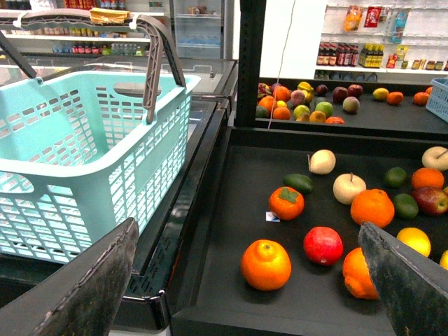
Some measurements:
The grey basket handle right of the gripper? No.
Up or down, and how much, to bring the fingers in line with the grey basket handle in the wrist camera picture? Up: 6.3 cm.
